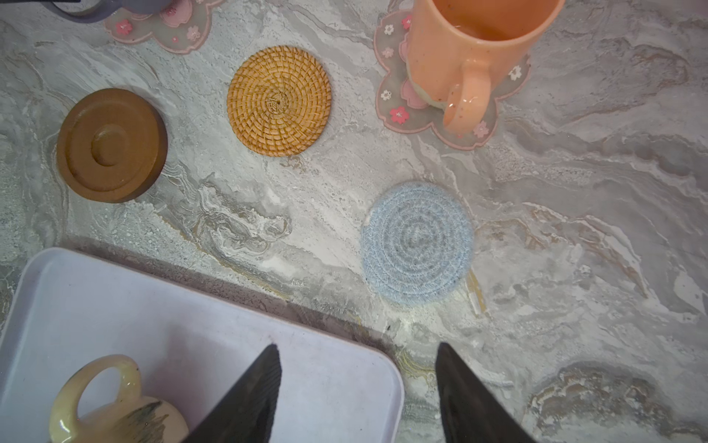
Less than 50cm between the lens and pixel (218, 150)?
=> Yes.
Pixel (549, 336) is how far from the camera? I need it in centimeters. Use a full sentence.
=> In this image, the depth of pixel (549, 336) is roughly 22.7cm.
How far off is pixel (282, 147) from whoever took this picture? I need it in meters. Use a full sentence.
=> Pixel (282, 147) is at a depth of 0.247m.
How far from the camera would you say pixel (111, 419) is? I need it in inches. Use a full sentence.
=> From the lens, pixel (111, 419) is about 7.3in away.
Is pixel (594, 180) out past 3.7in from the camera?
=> Yes.
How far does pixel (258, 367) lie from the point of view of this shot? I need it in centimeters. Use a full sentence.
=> In camera coordinates, pixel (258, 367) has a depth of 8.1cm.
